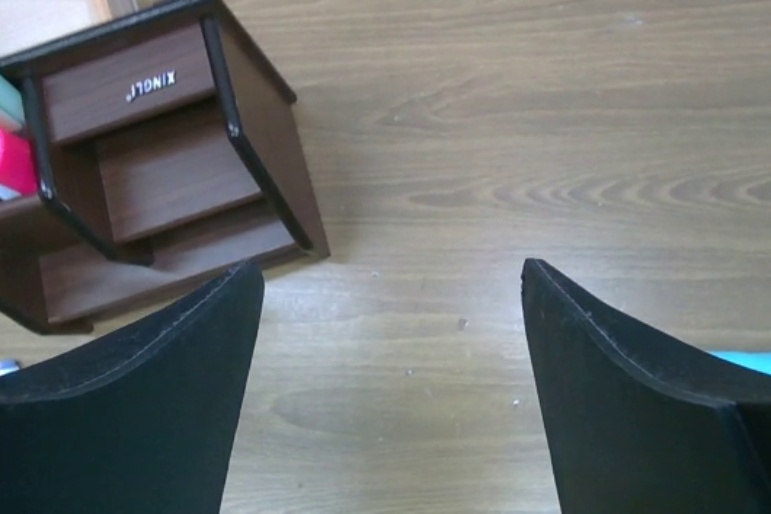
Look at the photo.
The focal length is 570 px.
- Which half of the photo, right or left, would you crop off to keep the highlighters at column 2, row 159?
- Right
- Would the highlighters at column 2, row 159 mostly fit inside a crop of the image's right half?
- No
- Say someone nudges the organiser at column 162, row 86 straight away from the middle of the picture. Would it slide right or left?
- Left
